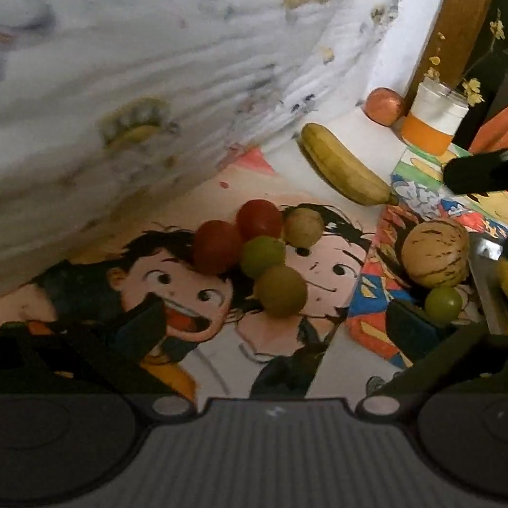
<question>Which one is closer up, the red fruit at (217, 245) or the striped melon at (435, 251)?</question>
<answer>red fruit</answer>
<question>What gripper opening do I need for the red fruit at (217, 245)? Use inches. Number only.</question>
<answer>1.1</answer>
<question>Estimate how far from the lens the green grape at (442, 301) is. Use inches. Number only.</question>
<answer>8.3</answer>
